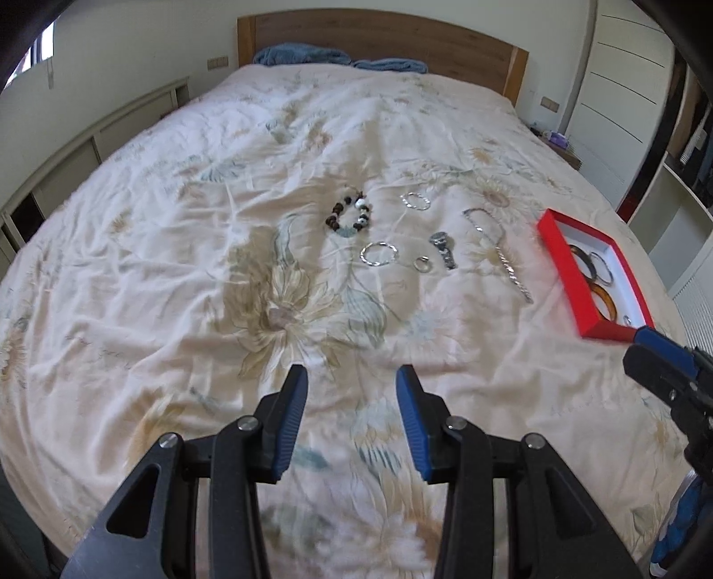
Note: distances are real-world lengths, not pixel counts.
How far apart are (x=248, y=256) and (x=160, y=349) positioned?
0.401 ft

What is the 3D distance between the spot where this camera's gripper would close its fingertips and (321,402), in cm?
8.2

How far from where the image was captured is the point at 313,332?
0.229 metres

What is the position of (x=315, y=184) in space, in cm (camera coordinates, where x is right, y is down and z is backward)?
(-4.9, -15.0, -33.2)

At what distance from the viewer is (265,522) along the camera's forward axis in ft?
0.433

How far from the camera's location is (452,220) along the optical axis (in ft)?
1.135

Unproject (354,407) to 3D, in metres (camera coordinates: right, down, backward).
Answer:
(0.001, 0.082, -0.198)

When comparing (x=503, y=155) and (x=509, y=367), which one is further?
(x=503, y=155)

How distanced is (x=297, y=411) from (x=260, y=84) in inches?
53.12

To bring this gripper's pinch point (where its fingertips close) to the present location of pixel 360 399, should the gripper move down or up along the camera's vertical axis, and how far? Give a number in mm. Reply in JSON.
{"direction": "down", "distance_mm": 42}

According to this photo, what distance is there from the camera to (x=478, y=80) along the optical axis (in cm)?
118.5

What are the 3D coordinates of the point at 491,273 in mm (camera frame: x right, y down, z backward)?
(163, -32, -294)

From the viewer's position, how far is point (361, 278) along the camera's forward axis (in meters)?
0.272

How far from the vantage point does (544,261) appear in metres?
0.316

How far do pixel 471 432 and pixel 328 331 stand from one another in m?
0.168

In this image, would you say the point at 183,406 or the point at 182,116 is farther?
the point at 182,116

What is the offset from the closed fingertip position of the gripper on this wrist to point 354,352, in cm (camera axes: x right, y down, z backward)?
(0.2, 0.8, -9.0)

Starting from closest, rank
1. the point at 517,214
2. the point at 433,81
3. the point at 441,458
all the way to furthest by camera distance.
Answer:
the point at 441,458 → the point at 517,214 → the point at 433,81

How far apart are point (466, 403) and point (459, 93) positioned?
56.20 inches

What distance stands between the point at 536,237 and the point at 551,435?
29.0 cm

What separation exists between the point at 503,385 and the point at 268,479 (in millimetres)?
213

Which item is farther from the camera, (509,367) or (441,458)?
(509,367)

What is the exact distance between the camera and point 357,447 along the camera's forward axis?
17.7 centimetres

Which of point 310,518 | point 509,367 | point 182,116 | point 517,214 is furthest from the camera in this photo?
point 182,116

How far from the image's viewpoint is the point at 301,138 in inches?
18.31

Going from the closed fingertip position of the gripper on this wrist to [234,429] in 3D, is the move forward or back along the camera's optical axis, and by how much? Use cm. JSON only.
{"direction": "back", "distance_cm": 5.8}

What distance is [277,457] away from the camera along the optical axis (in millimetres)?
68
